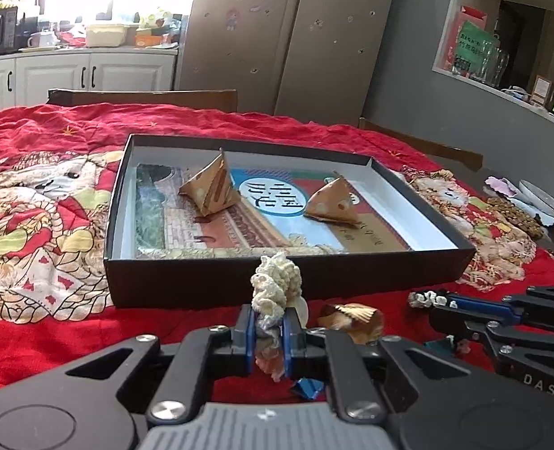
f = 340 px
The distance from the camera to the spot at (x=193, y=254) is 25 cm.
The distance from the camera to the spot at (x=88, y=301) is 19 cm.
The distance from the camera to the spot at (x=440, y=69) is 118 cm.
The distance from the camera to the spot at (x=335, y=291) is 24 cm.
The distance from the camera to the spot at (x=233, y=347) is 10 cm.
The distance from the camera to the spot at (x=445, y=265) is 28 cm.
